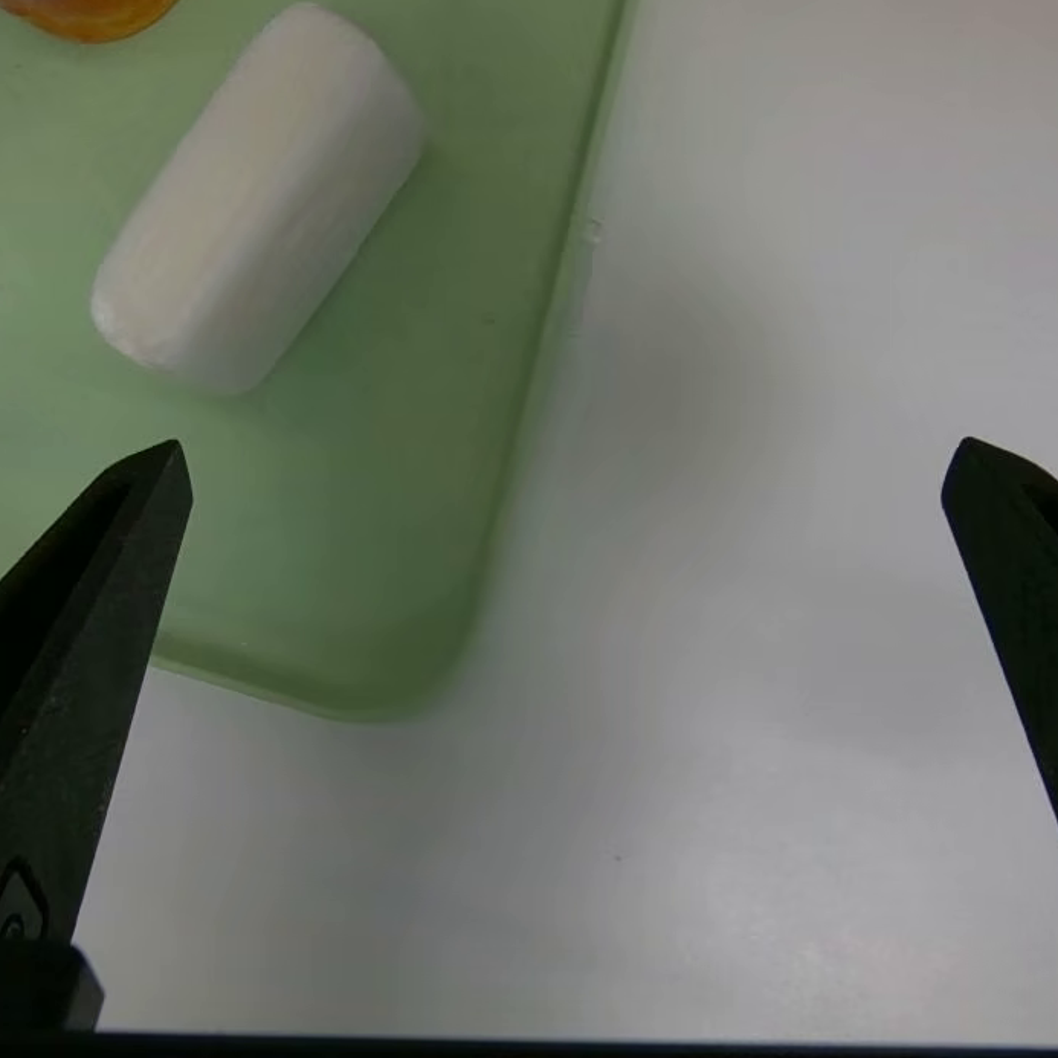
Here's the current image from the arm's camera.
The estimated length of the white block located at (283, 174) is eight centimetres.
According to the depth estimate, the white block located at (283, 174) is twenty-one centimetres from the camera.
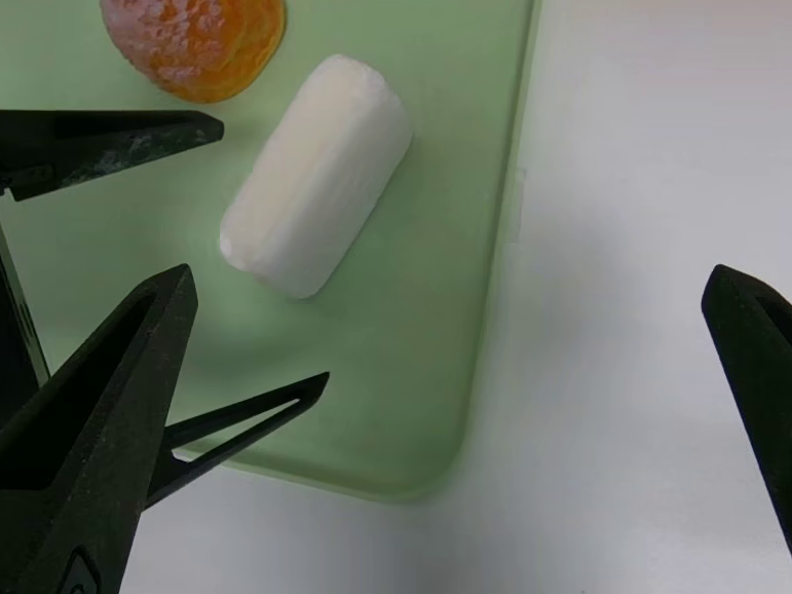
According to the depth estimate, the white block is twenty-three centimetres from the camera.
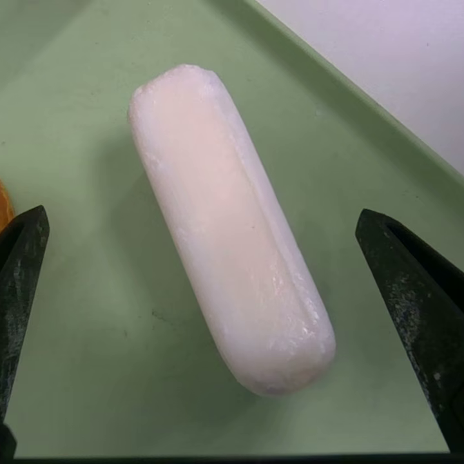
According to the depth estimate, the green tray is seventeen centimetres from the camera.
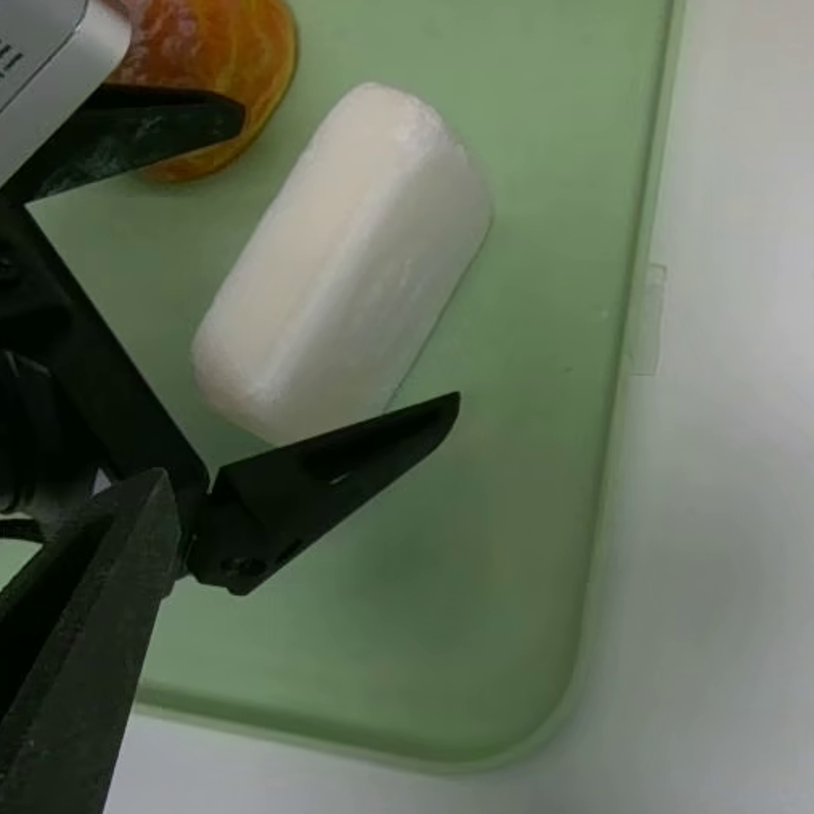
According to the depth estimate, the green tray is twenty-eight centimetres from the camera.
